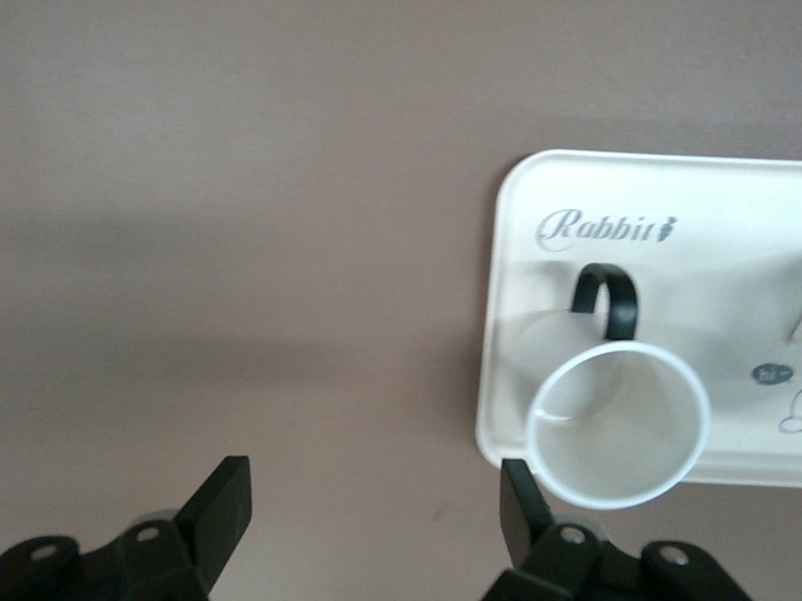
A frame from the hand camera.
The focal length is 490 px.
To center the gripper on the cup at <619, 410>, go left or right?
right
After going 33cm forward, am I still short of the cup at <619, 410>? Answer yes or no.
no
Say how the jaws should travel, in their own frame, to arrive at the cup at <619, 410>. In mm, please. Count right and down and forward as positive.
[157, 24, 166]
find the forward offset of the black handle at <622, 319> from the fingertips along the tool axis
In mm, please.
94
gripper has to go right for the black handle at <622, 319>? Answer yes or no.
yes
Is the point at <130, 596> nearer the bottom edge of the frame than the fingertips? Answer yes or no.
yes
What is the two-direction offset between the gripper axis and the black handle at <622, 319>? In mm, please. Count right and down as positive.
[124, -47]
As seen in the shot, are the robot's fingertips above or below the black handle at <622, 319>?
below
